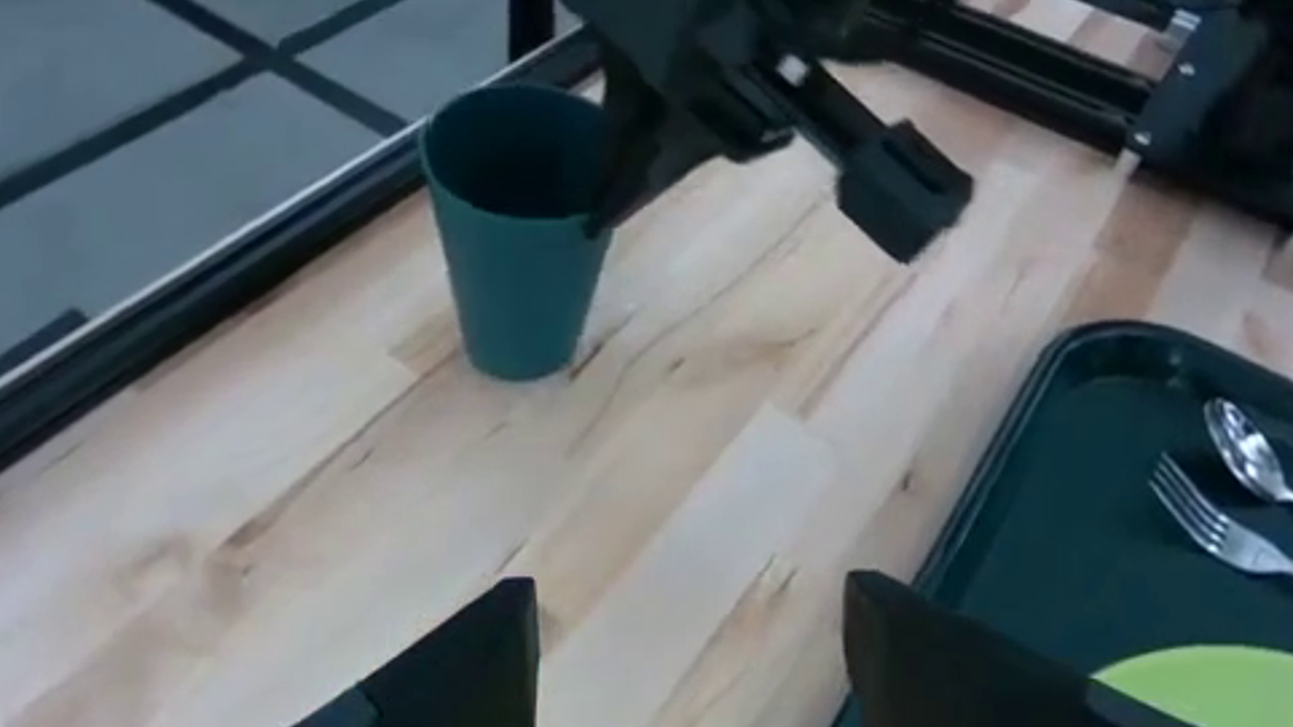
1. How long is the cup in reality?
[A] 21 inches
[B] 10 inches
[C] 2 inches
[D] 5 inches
D
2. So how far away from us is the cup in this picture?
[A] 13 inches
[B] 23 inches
A
